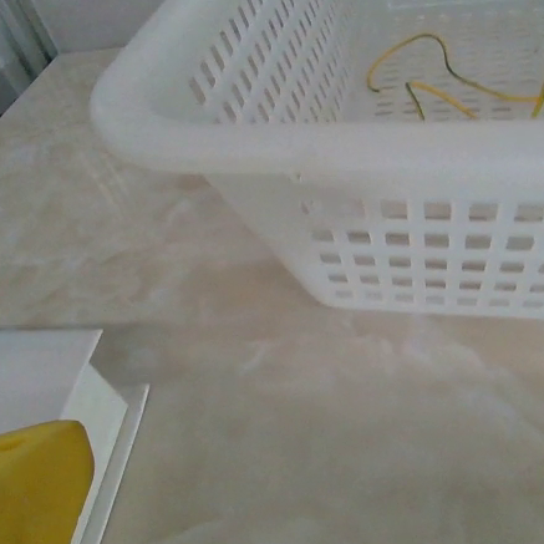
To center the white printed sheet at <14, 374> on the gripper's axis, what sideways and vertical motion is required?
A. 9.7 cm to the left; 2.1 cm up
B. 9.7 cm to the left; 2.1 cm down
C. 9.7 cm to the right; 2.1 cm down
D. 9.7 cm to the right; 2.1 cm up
B
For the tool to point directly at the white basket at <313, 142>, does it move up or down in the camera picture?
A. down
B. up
B
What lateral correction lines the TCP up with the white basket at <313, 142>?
0.4 cm to the left
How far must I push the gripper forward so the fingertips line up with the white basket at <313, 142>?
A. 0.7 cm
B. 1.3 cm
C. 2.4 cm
C
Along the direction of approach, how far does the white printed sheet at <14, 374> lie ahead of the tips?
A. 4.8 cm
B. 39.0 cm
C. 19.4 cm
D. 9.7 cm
A
